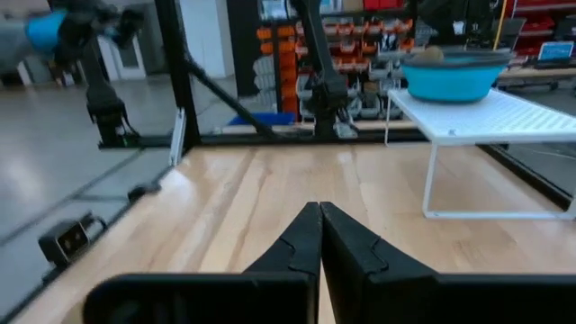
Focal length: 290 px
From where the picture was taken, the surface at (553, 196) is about 47cm away.
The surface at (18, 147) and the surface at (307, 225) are 461cm apart.
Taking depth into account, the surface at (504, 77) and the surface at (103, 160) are 358cm apart.
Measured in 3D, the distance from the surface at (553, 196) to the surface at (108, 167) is 310cm.
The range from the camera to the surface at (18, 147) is 339cm.
